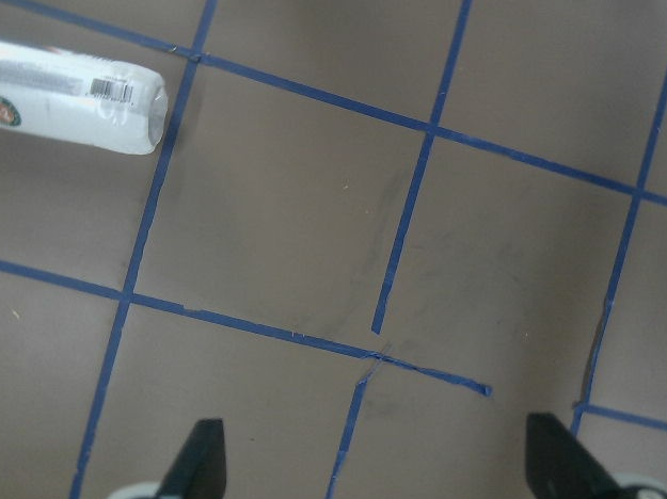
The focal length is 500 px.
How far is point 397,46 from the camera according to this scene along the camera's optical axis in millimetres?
490

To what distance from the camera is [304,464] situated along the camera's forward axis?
49.8 centimetres

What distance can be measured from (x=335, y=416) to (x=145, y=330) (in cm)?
20.5

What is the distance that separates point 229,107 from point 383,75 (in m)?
0.154

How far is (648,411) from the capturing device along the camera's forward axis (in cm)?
53.6

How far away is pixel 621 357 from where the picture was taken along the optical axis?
530mm

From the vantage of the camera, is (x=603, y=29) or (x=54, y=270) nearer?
(x=54, y=270)

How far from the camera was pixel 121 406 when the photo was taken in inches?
18.71

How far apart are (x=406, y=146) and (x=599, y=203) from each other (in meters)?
0.215

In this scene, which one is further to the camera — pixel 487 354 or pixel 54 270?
pixel 487 354

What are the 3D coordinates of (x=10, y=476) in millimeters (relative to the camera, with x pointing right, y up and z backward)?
(-306, -215, -466)

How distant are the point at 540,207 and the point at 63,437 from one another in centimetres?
52.3

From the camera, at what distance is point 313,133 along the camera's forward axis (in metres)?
0.485

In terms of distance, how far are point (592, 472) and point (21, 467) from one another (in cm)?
52.5

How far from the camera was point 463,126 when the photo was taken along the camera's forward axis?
0.501 m

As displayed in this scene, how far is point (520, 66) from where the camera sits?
50.4cm

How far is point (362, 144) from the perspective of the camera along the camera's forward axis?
0.490 meters

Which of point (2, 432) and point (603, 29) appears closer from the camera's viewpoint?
point (2, 432)

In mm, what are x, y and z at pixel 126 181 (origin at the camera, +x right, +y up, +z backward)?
(-195, 64, -468)

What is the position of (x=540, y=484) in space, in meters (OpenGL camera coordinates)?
(0.057, -0.064, -0.135)

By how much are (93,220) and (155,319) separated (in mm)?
110
